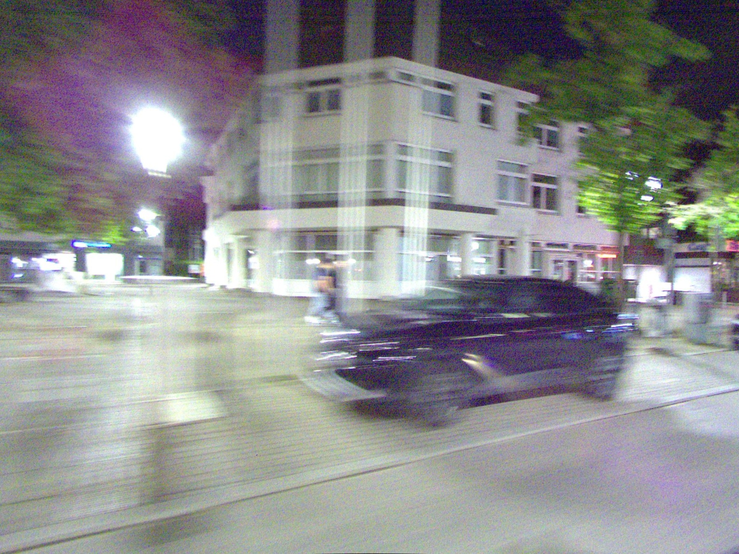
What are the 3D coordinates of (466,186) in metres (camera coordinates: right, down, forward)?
(5.00, -4.48, 23.39)

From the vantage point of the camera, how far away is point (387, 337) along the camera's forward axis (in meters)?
4.51

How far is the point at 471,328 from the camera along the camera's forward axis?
4.74 m

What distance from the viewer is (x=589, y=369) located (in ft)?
18.4

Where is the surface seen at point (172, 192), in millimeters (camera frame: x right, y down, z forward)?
(-10353, -4269, 24064)

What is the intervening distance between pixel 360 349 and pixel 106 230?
64.9 ft

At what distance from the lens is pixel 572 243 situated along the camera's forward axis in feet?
98.1

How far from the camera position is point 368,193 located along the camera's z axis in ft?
73.5

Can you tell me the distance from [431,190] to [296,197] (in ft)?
22.7

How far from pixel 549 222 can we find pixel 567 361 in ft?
80.7

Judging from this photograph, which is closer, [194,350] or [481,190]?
[194,350]

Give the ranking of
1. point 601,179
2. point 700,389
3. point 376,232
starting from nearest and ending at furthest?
point 700,389
point 601,179
point 376,232

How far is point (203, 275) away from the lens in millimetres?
47872

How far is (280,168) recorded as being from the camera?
6539 mm

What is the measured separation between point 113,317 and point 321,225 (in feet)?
33.8

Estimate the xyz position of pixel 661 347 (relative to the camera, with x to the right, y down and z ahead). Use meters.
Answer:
(6.53, 1.51, 10.11)

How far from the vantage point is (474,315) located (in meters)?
4.90

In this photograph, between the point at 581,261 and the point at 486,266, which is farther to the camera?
the point at 581,261

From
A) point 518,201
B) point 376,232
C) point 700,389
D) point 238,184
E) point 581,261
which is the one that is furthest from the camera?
point 581,261

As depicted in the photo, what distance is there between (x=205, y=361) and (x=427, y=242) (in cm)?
1854

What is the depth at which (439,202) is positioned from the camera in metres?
20.9

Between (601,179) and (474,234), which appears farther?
(474,234)

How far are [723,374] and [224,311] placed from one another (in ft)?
45.2
